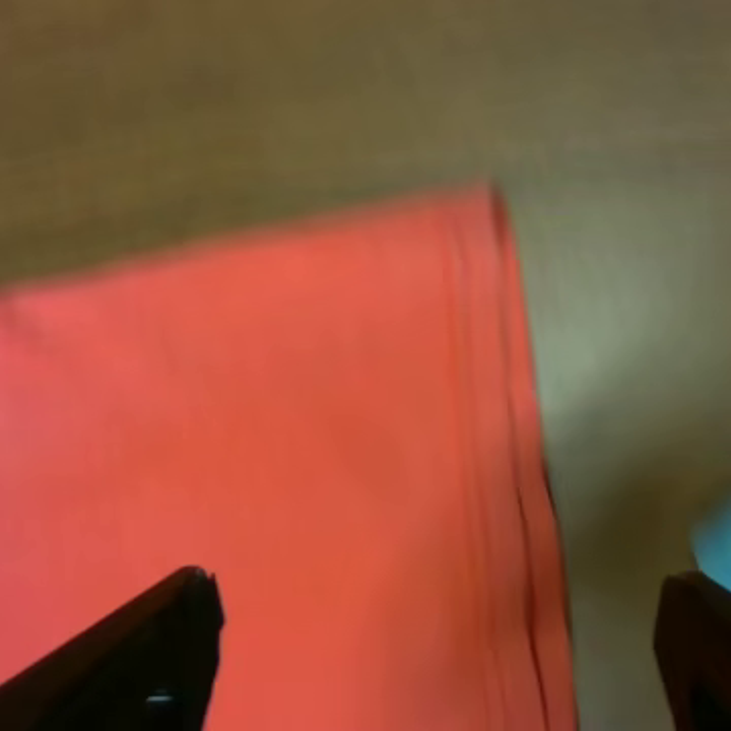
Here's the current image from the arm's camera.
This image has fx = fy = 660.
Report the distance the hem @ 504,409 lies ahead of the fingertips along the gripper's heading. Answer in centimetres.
roughly 12.6 centimetres
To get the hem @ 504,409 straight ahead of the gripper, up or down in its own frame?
down
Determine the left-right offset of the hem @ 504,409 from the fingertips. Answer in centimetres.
2.2 centimetres right
